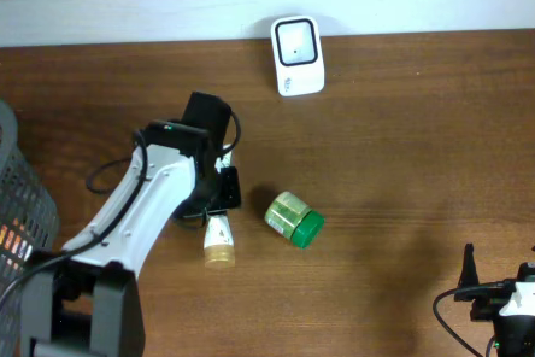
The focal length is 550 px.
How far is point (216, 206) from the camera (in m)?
0.782
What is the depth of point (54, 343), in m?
0.474
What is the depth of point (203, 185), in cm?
69.8
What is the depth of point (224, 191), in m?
0.788
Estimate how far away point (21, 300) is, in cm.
45.9
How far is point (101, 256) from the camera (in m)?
0.473
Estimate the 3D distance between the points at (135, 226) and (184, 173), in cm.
10.2
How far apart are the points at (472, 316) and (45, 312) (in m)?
0.535
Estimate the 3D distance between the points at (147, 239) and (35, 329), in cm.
12.5
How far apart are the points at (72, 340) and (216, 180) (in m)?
0.314
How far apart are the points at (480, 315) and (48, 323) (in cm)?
53.1
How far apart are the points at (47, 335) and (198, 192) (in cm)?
28.9
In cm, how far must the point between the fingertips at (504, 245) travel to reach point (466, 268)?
7.9
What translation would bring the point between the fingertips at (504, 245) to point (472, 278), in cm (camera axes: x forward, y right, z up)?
-5.0, -6.0, -3.9
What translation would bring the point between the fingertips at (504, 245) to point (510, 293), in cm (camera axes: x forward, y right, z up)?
-6.7, -1.8, -5.7
